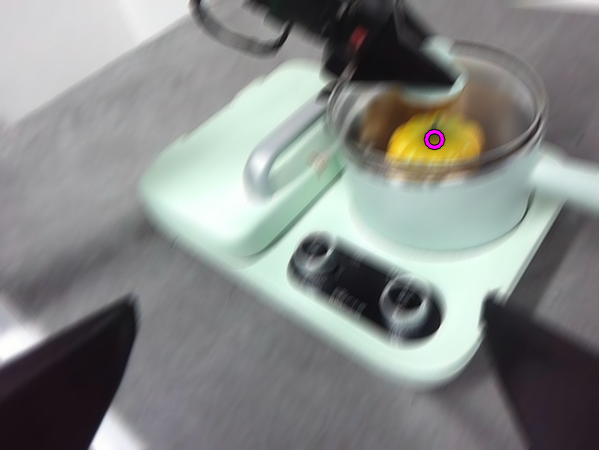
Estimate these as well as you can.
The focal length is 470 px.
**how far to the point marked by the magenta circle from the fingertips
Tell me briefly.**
Distance is 30.2 centimeters.

